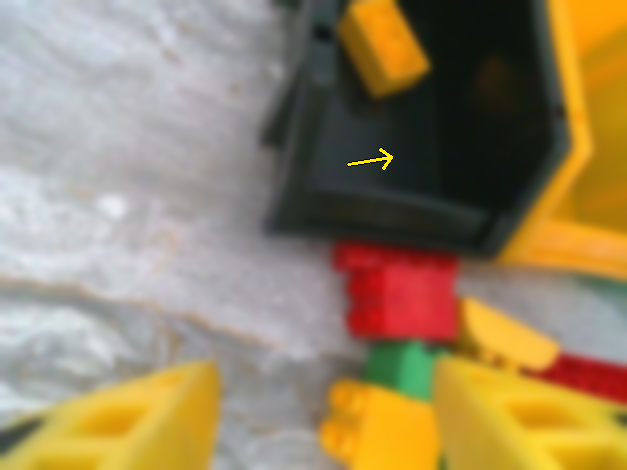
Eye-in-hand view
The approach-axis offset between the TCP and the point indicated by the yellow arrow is 15 centimeters.
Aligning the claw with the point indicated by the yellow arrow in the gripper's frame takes 4 centimeters to the right and 2 centimeters up.
